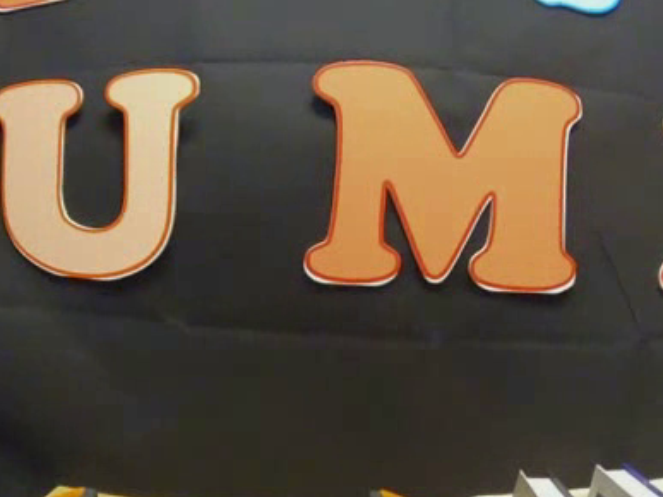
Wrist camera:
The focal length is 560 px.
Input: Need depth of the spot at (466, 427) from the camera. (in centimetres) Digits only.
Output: 73.0
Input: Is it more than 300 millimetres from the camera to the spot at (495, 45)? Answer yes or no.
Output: yes
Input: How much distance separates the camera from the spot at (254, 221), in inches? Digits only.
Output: 27.2
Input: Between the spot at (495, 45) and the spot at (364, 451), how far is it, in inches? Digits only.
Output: 26.3
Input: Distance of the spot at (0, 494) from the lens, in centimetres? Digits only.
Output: 71.6
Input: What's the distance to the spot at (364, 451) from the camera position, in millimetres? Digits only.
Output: 730
